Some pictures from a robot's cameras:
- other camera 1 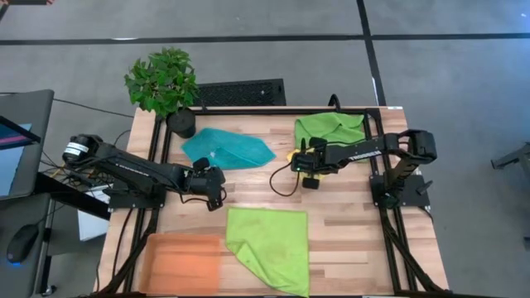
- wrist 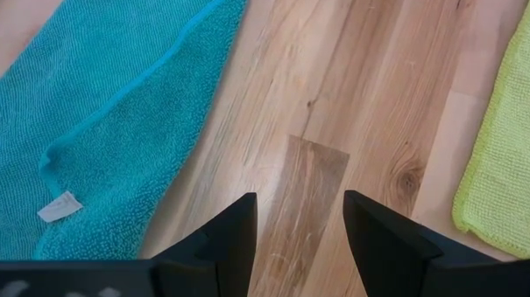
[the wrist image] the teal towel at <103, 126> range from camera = 7.9 inches
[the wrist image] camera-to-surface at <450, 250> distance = 2.3 inches
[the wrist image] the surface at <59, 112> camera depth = 8.1 inches
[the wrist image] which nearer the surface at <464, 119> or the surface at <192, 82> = The surface at <464, 119>
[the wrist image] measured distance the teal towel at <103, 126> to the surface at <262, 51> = 4.8 inches
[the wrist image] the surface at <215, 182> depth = 7.3 inches
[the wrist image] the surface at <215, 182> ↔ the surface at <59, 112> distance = 5.0 inches
